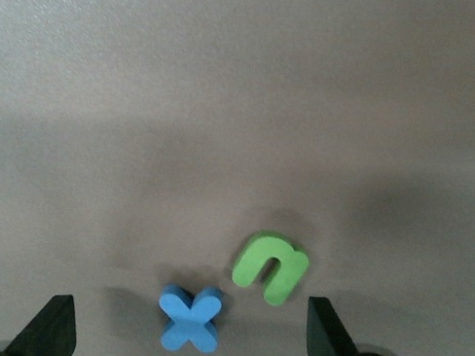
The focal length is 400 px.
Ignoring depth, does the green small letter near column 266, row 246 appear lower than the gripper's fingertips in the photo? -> No.
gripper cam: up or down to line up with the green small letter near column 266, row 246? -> Up.
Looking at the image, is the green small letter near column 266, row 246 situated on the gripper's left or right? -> Right.
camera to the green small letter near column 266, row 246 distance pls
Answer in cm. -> 14.8 cm.
